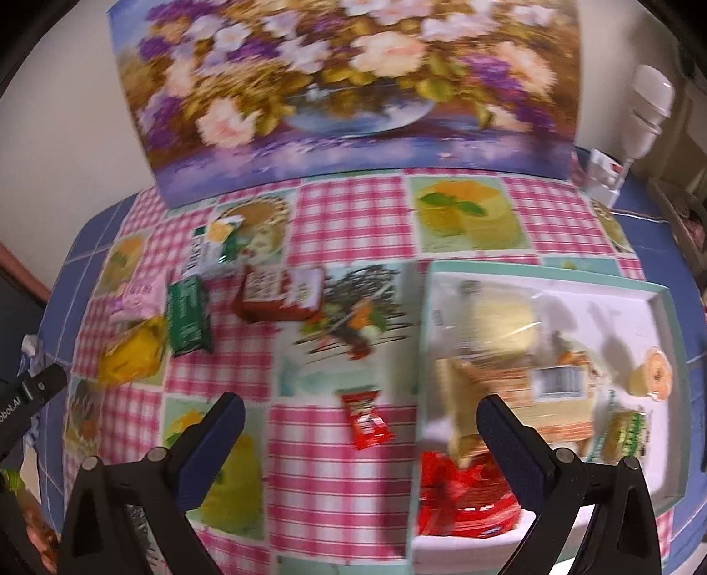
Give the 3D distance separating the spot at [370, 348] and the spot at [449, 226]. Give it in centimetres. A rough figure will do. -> ~15 centimeters
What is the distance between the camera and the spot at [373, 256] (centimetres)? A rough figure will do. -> ~26 centimeters
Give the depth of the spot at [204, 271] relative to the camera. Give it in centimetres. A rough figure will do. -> ~26 centimeters
